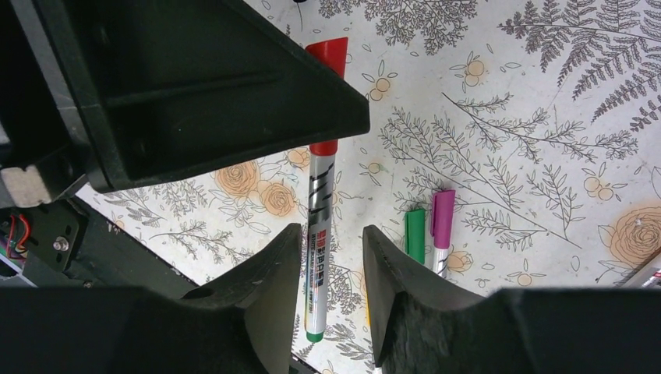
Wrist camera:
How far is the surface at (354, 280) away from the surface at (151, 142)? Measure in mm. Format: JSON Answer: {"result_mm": 202}
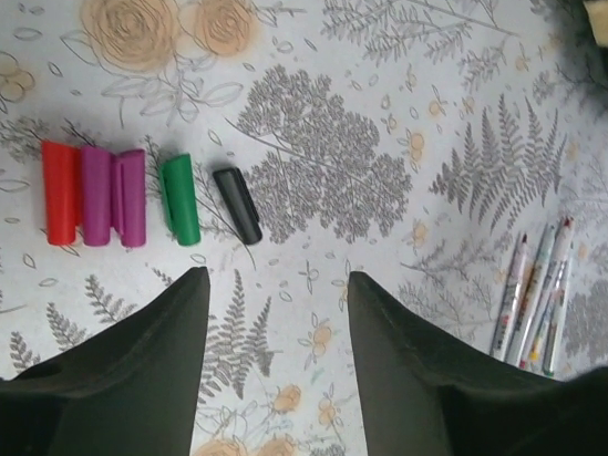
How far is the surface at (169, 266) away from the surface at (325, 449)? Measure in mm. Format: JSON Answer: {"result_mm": 178}
